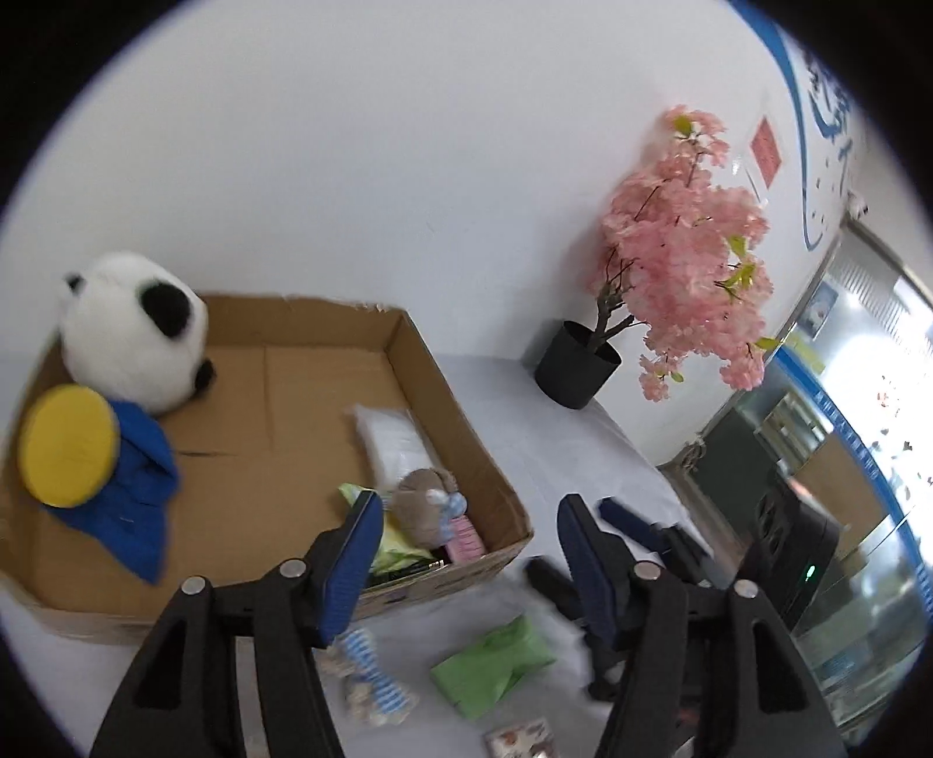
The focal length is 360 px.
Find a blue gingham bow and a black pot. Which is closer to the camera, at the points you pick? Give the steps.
Blue gingham bow: pixel (368, 671), depth ≈ 18.0 cm
Black pot: pixel (578, 362), depth ≈ 55.1 cm
Comparison: 18.0 < 55.1
Closer to the camera: blue gingham bow
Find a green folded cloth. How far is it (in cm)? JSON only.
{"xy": [496, 665], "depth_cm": 21.2}
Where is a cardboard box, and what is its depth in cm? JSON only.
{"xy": [461, 444], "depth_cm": 34.4}
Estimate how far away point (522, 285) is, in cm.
51.4
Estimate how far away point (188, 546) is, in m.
0.194
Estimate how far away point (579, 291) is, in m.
0.570
